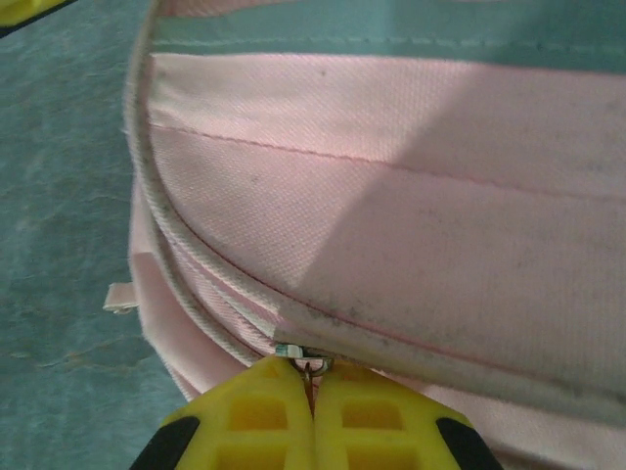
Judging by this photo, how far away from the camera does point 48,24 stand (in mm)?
306

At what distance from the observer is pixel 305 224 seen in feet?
0.323

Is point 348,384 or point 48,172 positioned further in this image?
point 48,172

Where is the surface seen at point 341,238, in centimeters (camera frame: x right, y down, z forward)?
(0.6, 0.2, 9.7)

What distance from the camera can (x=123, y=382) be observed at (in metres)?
0.209

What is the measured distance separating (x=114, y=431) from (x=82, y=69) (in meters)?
0.250

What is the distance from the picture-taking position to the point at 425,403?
0.068 metres

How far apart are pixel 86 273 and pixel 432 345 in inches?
8.84

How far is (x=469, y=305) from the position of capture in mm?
88

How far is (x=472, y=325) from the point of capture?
0.285 ft

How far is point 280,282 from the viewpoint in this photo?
0.097m

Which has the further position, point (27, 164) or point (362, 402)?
point (27, 164)

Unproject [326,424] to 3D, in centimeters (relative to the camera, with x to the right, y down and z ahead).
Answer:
(0.1, 3.1, 6.2)

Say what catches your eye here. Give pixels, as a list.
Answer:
- backpack (391, 225)

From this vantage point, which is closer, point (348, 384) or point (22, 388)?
point (348, 384)

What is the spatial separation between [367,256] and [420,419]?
41mm

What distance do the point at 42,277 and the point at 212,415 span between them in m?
0.240

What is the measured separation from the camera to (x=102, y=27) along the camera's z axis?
0.940ft
